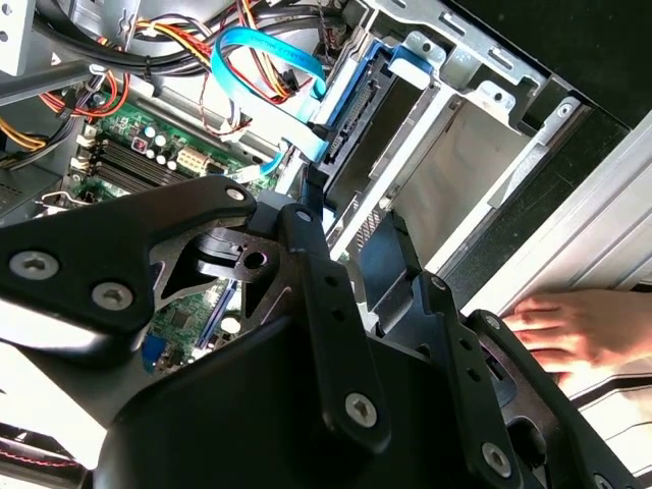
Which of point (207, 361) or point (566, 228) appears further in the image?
point (566, 228)

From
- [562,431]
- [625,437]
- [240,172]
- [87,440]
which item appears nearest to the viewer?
[87,440]

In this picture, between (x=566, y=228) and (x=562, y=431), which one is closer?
(x=562, y=431)

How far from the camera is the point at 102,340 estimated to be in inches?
2.43

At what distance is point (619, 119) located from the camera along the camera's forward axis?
0.492ft

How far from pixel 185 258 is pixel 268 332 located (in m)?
0.039

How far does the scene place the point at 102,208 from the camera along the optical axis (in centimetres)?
8.1

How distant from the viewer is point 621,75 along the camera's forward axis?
0.143 metres

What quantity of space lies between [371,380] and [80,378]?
0.155ft

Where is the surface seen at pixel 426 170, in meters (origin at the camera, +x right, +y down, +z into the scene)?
(0.079, -0.056, 0.314)

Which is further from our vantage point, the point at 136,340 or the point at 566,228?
the point at 566,228

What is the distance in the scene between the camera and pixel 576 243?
37.8cm

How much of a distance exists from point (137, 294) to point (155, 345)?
0.400 meters

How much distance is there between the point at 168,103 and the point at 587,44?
28.0 cm

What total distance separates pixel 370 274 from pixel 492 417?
7.5 cm

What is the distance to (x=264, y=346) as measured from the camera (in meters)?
0.076

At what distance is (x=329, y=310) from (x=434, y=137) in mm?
278

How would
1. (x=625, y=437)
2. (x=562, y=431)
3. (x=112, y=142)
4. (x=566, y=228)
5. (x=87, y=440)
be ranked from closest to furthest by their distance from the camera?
(x=87, y=440), (x=562, y=431), (x=112, y=142), (x=566, y=228), (x=625, y=437)

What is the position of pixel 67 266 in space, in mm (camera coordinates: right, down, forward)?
(-43, 4, 66)

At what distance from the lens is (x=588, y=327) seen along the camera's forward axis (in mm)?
373

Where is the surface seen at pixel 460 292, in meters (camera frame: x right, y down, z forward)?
(0.065, 0.024, 0.193)

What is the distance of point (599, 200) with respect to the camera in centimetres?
35.5

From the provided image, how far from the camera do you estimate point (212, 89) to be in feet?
1.017
